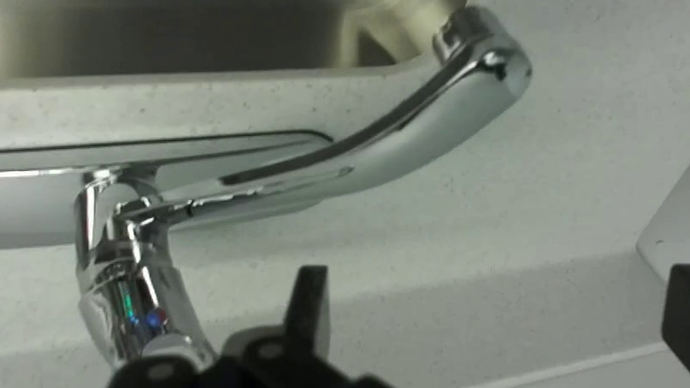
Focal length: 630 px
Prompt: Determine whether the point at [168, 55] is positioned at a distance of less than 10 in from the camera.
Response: No.

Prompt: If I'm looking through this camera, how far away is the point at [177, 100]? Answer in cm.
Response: 33.0 cm.

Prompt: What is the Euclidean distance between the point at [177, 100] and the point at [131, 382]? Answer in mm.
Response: 244 mm.

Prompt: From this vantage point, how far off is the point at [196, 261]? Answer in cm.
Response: 41.7 cm.

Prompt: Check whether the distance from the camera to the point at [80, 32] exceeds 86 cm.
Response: No.

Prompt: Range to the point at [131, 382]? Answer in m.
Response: 0.106 m.

